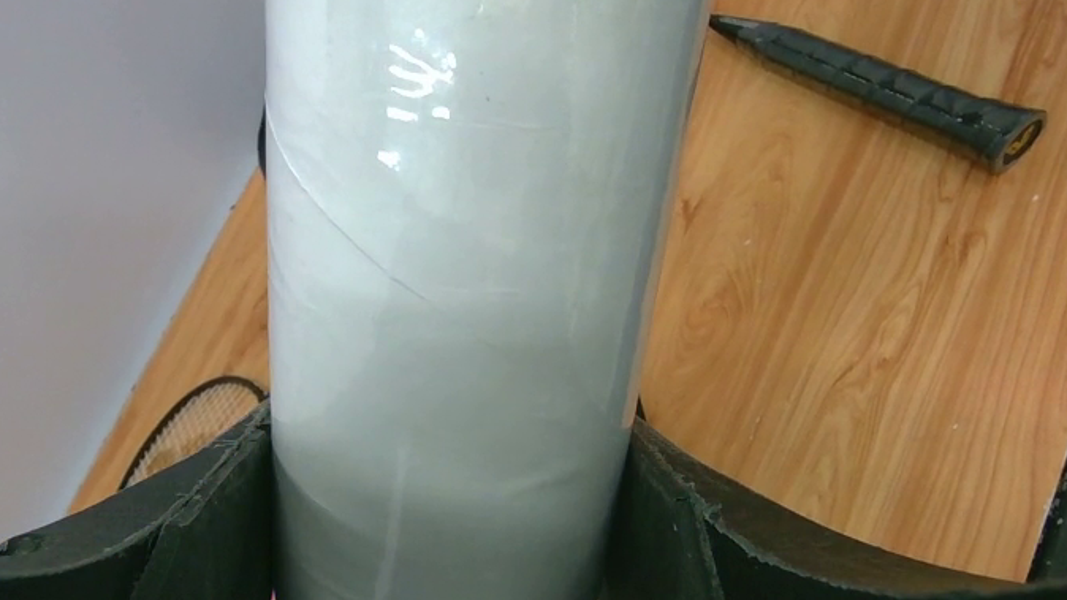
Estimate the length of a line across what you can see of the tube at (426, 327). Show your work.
Actual span ≈ 5.5 cm
Edge pixels: (269, 327), (641, 327)
Span in pixels = 641 - 269 = 372 px
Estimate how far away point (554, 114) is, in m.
0.08
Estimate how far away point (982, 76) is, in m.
0.35
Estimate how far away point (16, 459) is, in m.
0.68
